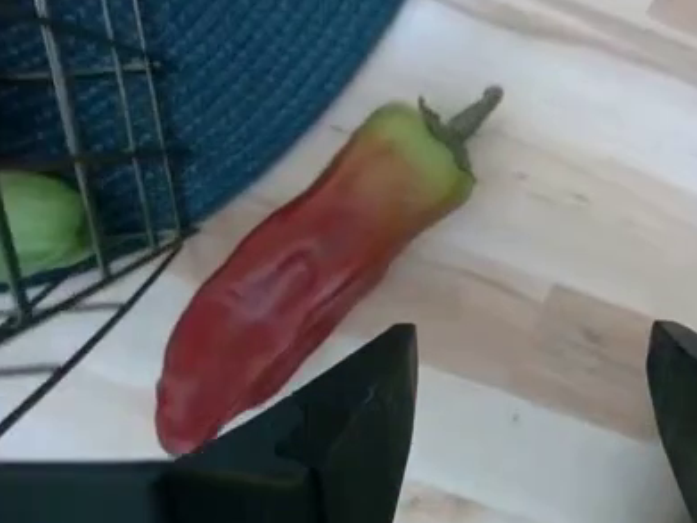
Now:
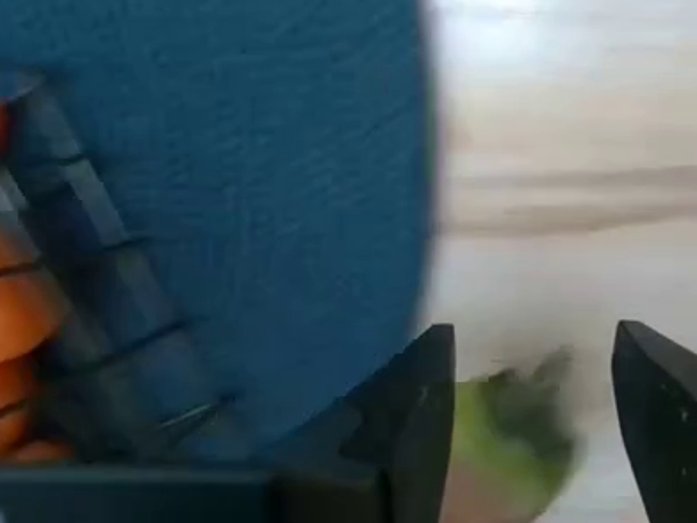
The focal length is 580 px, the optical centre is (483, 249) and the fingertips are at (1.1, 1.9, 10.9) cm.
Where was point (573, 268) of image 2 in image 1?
[509, 60]
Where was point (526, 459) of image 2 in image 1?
[447, 162]
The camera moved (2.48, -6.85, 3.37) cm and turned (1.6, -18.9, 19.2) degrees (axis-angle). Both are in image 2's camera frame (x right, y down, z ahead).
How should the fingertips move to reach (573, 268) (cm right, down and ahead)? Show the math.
Same point in image 1: (509, 60)
Lens distortion: small
With the camera's turn undone = (509, 60) rotated by (-1.6, 18.9, -19.2) degrees = (639, 37)
Parallax in y = 37 - 268 = -231 px
Pixels from centre = 37 - 249 = -212 px
Depth = (focal length * move down - pixels from centre * move ahead) / parallax = (580 * (-6.85) - (-212) * 3.37) / (-231) = (-3973 - (-714.44)) / (-231) = -3258.56 / (-231) = 14.1 cm
Right of the camera = (x - centre x) * depth / focal length = (573 - 483) * 14.1 / 580 = 2.2 cm
Down from the camera = (y - centre y) * depth / focal length = (268 - 249) * 14.1 / 580 = 0.5 cm
Offset = (right, down, depth) - fingertips = (2.2, 0.5, 14.1) - (1.1, 1.9, 10.9) = (1.1, -1.4, 3.2) cm
Would the fingertips close on that exact spot? no
